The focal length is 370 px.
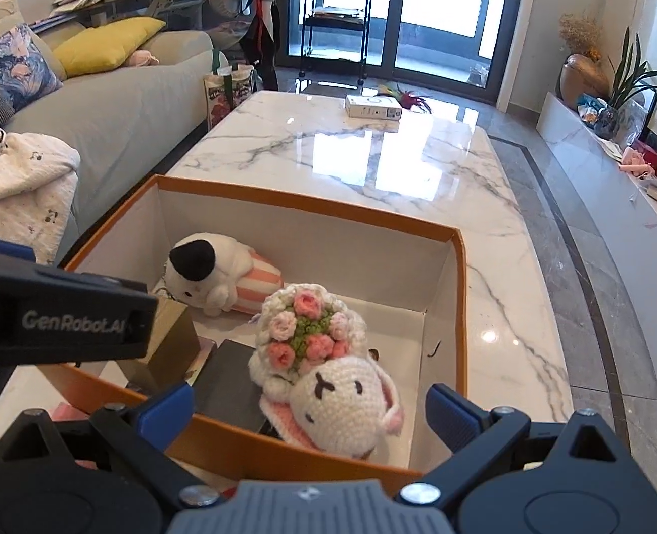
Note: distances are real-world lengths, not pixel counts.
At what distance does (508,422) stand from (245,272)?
10.94 inches

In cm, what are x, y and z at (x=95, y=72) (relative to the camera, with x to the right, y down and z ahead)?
(-86.9, -76.8, 109.3)

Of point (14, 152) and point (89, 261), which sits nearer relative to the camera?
point (89, 261)

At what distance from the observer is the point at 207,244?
304 millimetres

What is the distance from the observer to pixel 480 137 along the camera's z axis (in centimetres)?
79.8

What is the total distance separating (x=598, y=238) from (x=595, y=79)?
101.2 centimetres

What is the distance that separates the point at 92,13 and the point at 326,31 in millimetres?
1665

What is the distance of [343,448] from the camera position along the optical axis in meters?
0.192

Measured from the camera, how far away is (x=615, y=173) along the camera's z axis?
125.8cm

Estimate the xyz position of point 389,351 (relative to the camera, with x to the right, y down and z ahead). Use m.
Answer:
(0.058, 0.080, 0.350)

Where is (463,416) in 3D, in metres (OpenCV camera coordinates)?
(0.039, 0.042, 0.097)

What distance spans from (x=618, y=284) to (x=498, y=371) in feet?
3.924

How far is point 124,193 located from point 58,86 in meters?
0.583

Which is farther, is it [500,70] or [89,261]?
[500,70]

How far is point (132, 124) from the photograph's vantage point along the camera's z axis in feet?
3.179

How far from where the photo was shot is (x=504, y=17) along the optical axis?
2.077 m

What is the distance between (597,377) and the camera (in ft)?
2.678

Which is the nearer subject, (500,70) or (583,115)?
(583,115)

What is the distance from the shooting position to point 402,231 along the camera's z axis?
32.8 centimetres

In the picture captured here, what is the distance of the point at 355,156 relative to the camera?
2.153ft

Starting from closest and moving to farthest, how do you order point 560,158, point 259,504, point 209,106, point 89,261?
1. point 259,504
2. point 89,261
3. point 209,106
4. point 560,158

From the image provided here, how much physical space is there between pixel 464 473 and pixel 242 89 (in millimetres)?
1580

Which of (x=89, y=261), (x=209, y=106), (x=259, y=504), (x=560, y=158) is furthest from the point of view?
(x=560, y=158)
